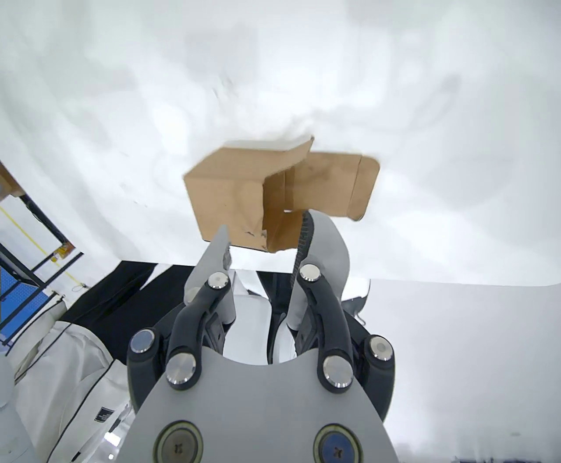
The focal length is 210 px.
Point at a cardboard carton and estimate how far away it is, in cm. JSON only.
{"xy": [257, 192], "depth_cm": 18.2}
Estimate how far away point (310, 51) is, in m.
0.167
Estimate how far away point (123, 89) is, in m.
0.238
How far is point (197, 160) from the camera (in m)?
0.275
